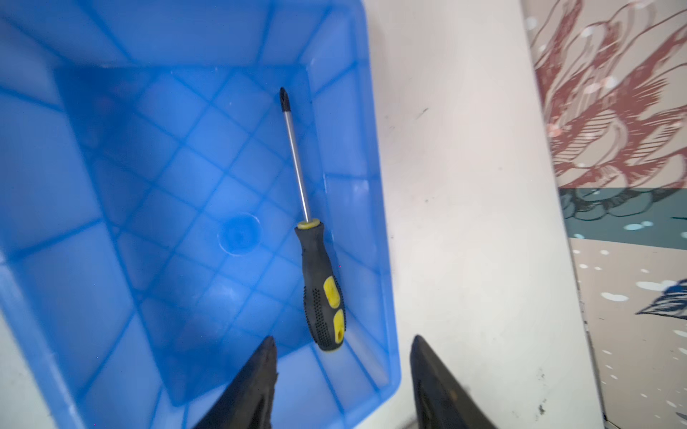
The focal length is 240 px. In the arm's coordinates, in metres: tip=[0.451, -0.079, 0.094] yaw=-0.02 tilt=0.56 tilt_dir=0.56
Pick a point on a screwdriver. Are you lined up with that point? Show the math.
Screwdriver: at (323, 298)
Spot straight below the gripper: (290, 272)
Gap right in the image ≈ 0.013 m
Gap up in the image ≈ -0.009 m
Image right, in the arm's axes = (cos(yaw), sin(yaw)) = (cos(-0.02), sin(-0.02)) = (1.000, -0.020)
Image up, in the arm's axes = (-sin(yaw), cos(yaw)) = (0.020, 1.000)
Move = gap right × image right + gap up × image up = 0.013 × (1.000, -0.020) + (-0.009) × (0.020, 1.000) = (0.013, -0.009) m
Target = tip + move = (0.451, -0.079) + (0.013, -0.009) = (0.464, -0.088) m
Length of the move = √(0.013² + (-0.009)²) = 0.016 m
Lined up (within 0.02 m)? 0.016 < 0.02, so yes
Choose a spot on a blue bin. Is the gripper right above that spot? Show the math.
Blue bin: at (151, 277)
Spot straight below the gripper: (290, 272)
Gap right in the image ≈ -0.073 m
Gap up in the image ≈ 0.011 m, after correcting for the viewing angle (in raw pixels, the point is below the landing spot)
Image right, in the arm's axes = (cos(yaw), sin(yaw)) = (cos(-0.02), sin(-0.02)) = (1.000, -0.020)
Image up, in the arm's axes = (-sin(yaw), cos(yaw)) = (0.020, 1.000)
Move = gap right × image right + gap up × image up = -0.073 × (1.000, -0.020) + 0.011 × (0.020, 1.000) = (-0.073, 0.012) m
Target = tip + move = (0.451, -0.079) + (-0.073, 0.012) = (0.378, -0.067) m
Length of the move = √((-0.073)² + 0.012²) = 0.074 m
Lined up (within 0.02 m)? 0.074 ≥ 0.02, so no
